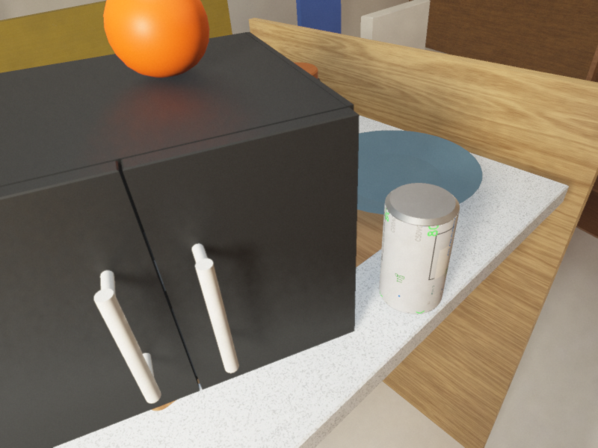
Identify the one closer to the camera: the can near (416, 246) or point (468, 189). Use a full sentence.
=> Between the can near (416, 246) and point (468, 189), the one closer to the camera is the can near (416, 246).
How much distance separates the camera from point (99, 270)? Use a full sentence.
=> Point (99, 270) is at a depth of 10.8 inches.
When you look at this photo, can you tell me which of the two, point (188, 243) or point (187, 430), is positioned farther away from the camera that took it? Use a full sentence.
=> Checking point (188, 243) against point (187, 430), the farther from the camera turns out to be point (187, 430).
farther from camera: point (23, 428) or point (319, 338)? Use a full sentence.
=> Of point (23, 428) and point (319, 338), the one sitting further away is point (319, 338).
